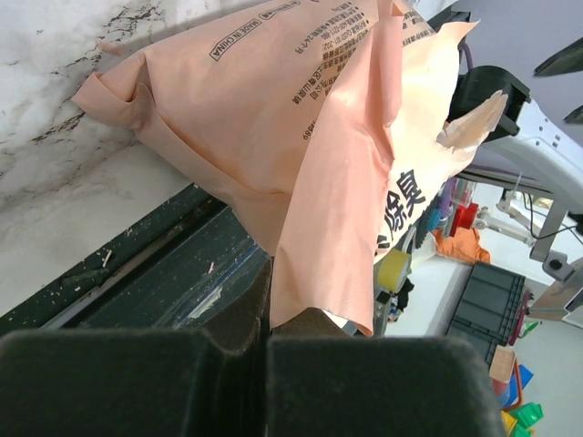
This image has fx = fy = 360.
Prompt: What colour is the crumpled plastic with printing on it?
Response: Pale pinkish orange

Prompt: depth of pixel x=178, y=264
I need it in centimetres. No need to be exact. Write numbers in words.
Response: Twenty-six centimetres.

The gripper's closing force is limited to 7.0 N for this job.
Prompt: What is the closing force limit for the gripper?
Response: 7.0 N

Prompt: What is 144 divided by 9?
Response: 144 divided by 9 is 16.

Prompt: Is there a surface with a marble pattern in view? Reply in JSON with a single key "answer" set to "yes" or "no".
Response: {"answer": "yes"}

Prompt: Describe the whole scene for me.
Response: A crumpled plastic bag with black printing is in front of a dark gripper, at the edge of a marble-patterned surface. Beyond the edge, a pale floor holds a dark crate and assorted colourful items. White and black parts of what looks like robotic equipment show on the right.

